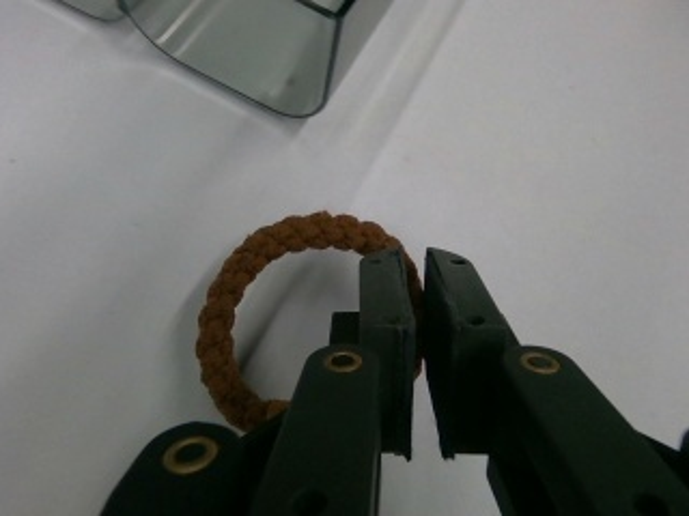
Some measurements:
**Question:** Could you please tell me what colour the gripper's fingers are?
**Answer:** The gripper's fingers are a very dark colour, close to black.

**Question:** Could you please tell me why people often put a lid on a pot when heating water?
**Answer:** A lid keeps heat and steam in, so the water boils sooner and less energy is used.

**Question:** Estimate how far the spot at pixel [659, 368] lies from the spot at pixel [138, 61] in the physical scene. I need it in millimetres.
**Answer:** 183

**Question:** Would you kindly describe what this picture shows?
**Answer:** A dark two-fingered gripper reaches over a brown braided ring lying on a plain white surface, with part of a see-through greyish object at the top.

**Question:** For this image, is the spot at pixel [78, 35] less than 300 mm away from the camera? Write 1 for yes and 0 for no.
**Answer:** 1

